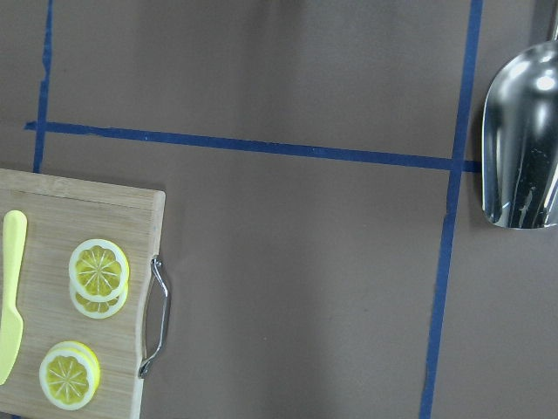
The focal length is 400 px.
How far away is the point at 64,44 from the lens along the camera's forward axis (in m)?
0.40

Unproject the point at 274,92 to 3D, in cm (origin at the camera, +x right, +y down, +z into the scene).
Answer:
(-0.6, -10.7, 37.4)

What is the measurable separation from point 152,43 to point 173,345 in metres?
0.29

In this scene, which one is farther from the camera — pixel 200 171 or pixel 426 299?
pixel 200 171

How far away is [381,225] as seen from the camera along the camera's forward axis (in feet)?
1.20

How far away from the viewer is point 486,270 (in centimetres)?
35.3

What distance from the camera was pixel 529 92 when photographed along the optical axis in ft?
1.04

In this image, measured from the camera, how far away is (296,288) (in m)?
0.38

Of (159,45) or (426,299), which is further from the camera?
(159,45)

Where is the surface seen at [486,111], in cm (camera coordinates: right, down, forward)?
(16.9, -7.9, 33.0)

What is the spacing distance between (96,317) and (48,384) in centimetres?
8.0

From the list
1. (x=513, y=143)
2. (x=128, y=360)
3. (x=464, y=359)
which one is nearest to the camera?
(x=513, y=143)

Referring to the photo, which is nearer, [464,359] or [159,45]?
[464,359]

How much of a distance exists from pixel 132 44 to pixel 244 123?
13.6 cm

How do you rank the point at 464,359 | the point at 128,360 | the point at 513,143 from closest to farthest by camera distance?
1. the point at 513,143
2. the point at 464,359
3. the point at 128,360

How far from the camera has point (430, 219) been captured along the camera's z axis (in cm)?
35.9

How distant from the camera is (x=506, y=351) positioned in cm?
35.2

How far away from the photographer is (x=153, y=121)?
1.276 ft

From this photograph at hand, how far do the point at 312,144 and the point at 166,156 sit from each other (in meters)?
0.14

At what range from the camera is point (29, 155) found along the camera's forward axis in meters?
0.41

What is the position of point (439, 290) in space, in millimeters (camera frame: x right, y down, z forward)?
(142, 73, 358)

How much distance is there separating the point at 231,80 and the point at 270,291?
0.20 meters

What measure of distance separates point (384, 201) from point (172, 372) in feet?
0.85
